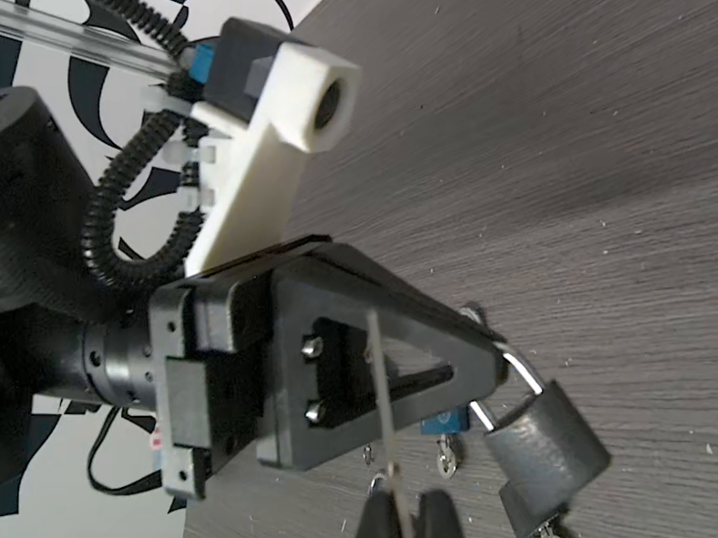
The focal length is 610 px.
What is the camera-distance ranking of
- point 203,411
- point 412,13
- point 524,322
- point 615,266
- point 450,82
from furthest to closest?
point 412,13 → point 450,82 → point 524,322 → point 615,266 → point 203,411

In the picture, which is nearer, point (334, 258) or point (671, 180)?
point (334, 258)

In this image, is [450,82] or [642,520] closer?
[642,520]

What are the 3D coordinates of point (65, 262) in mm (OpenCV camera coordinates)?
(-106, -4, 234)

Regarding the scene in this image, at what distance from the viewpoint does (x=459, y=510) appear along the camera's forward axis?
1.307 ft

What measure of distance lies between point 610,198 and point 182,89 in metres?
0.22

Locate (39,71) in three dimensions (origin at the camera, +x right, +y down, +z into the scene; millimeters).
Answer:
(-439, -261, 860)

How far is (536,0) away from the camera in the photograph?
0.38 m

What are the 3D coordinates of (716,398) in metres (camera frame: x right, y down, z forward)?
(0.154, 0.051, 0.263)

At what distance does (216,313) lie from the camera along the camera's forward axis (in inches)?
7.73

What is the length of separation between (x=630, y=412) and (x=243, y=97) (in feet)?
0.74

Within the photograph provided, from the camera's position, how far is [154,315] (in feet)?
0.66

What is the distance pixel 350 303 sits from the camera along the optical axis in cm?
21.0

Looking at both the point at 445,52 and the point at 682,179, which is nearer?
the point at 682,179

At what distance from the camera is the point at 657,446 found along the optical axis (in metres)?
0.29

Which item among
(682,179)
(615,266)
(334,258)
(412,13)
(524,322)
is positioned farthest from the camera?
(412,13)

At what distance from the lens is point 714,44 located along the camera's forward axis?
0.27m

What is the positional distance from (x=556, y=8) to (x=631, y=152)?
4.58 inches

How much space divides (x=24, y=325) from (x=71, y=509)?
0.68 metres

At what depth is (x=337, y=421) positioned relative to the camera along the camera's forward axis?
22.1cm

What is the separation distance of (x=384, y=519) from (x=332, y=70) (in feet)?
0.49

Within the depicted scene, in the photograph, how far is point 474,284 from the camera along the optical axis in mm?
409

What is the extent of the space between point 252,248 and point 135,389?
0.06 metres
